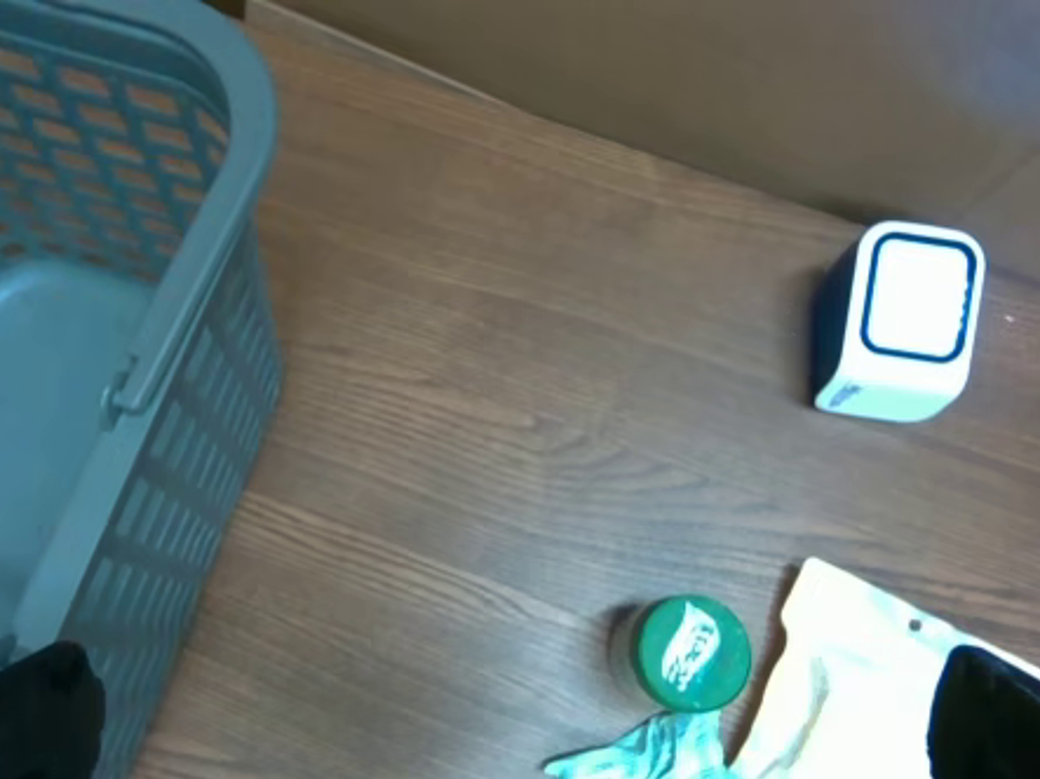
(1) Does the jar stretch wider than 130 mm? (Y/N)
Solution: N.
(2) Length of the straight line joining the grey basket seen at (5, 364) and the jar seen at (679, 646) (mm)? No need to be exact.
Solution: About 489 mm.
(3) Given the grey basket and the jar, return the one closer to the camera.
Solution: The jar.
